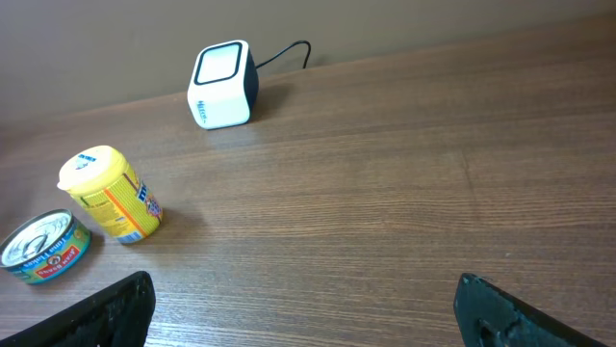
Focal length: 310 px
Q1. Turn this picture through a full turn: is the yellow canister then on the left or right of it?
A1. left

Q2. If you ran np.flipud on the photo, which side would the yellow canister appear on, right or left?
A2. left

